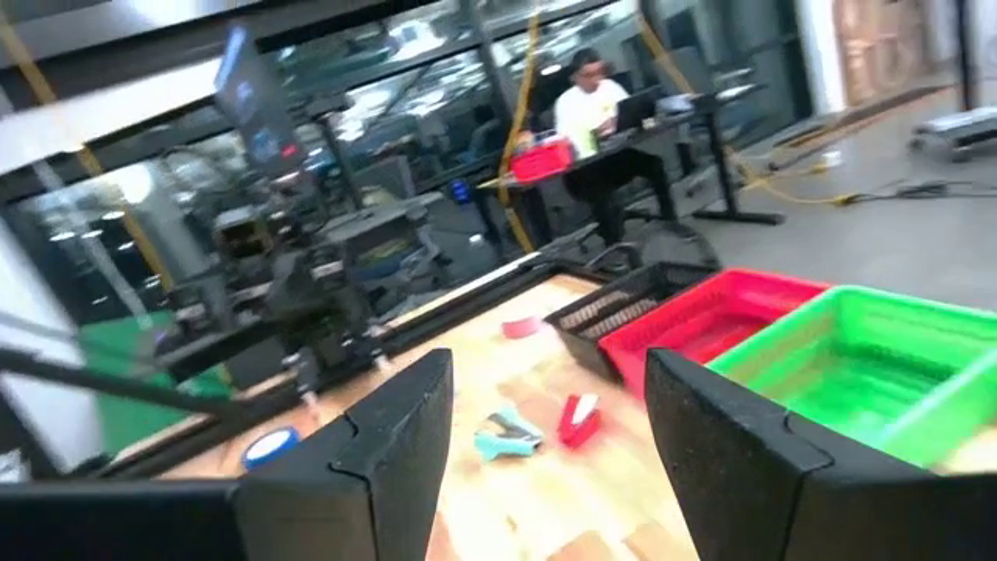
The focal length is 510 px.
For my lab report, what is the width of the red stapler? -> I'd estimate 1.3 in.
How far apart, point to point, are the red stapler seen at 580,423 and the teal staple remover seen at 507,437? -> Looks like 2.8 in.
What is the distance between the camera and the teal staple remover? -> About 17.3 in.
